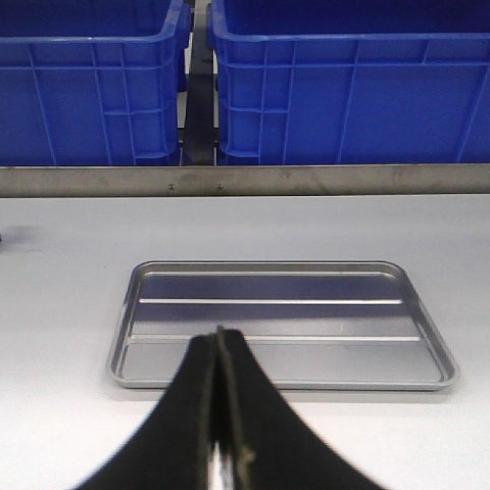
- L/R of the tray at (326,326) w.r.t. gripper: Right.
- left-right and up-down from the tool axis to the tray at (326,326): 8.6 cm right, then 13.3 cm down.
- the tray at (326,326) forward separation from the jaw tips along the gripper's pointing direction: 24.3 cm.
